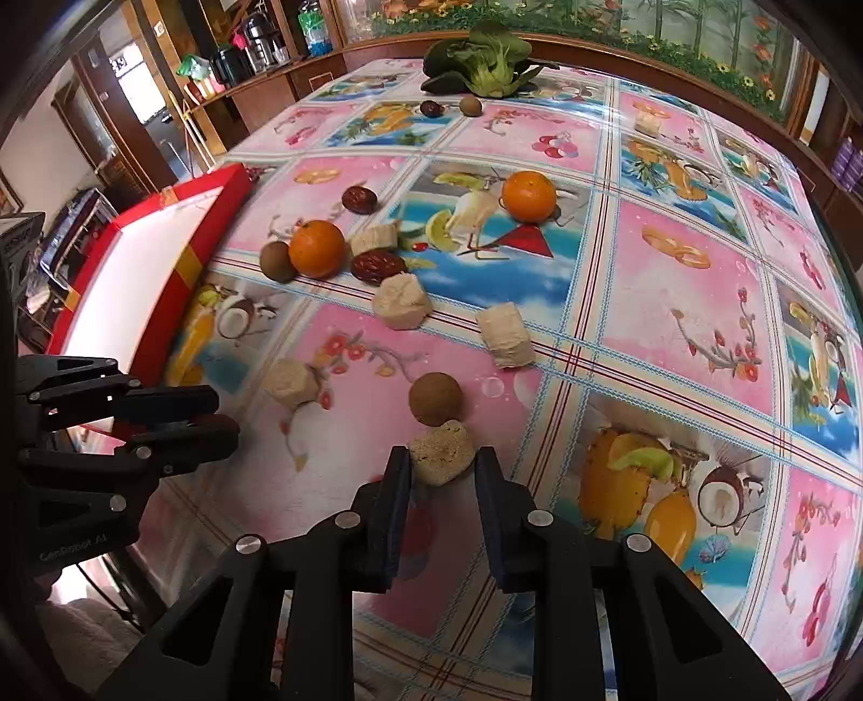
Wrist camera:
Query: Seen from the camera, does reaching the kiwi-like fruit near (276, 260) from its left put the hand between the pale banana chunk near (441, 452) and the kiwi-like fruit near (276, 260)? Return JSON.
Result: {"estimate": "no"}
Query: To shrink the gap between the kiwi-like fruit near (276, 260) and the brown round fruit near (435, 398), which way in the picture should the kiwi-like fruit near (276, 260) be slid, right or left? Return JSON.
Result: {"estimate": "right"}
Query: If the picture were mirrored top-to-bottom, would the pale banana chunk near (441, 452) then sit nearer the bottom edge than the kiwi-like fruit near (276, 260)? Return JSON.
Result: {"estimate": "no"}
